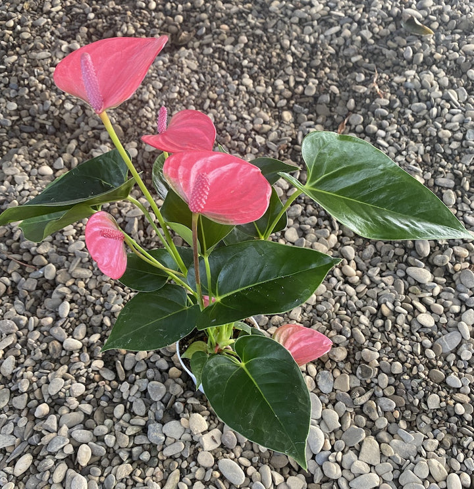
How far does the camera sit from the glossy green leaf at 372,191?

60.0 centimetres

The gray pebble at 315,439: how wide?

1.6 centimetres

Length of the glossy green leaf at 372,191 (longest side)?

14.6 centimetres

